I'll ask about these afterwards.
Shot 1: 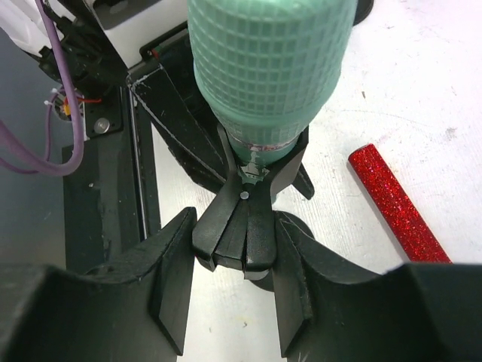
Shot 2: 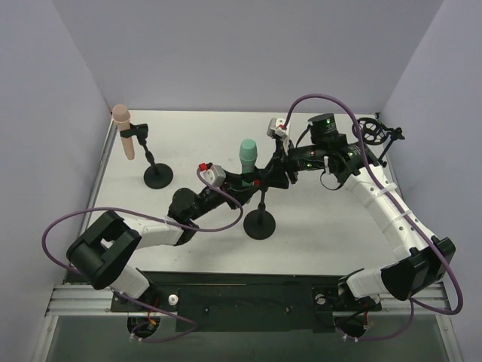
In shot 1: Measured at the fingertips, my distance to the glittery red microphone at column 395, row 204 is 30 cm.
